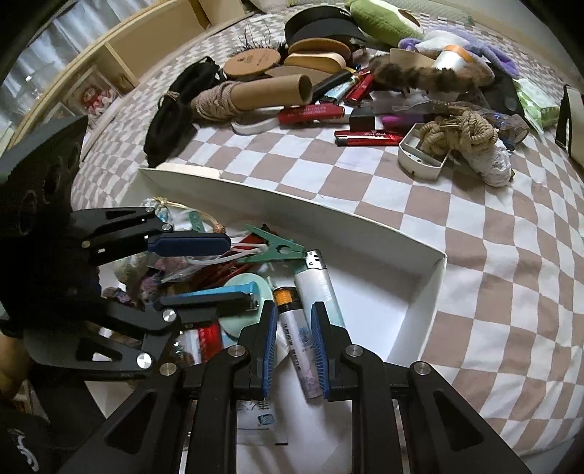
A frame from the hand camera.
| the spot at (199, 251) z-depth | 0.15 meters |
| d(the spot at (368, 374), the spot at (402, 319)) | 0.09 meters |
| the spot at (192, 149) → the spot at (275, 91) length | 0.15 meters |
| the spot at (199, 251) → the spot at (326, 122) length | 0.22 meters |
